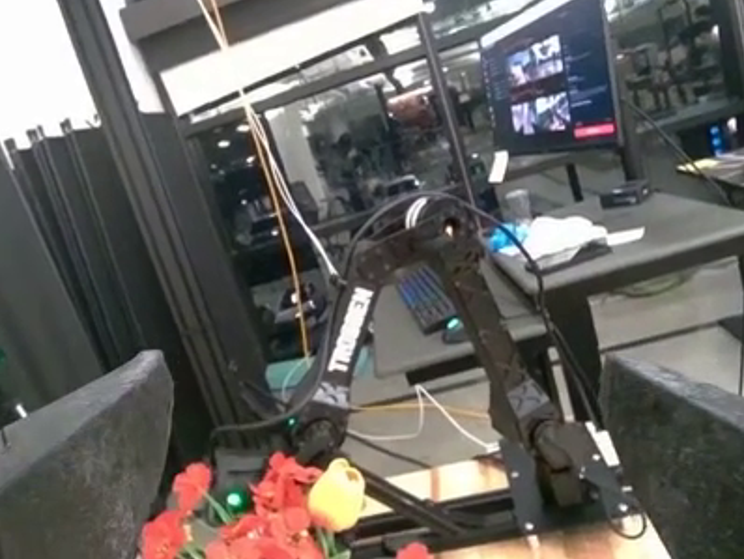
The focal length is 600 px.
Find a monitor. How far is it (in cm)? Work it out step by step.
Pixel: (546, 53)
Opposite edges: (537, 0), (561, 150)
Span in pixels = √((561 − 537)² + (150 − 0)²) = 152 px
Real span ≈ 31.0 cm
Depth = focal length × real span ÷ span in pixels = 600 × 31.0 ÷ 152 = 122.4 cm
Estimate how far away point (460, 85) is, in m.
3.410
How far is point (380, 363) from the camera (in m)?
1.223
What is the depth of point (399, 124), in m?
3.457
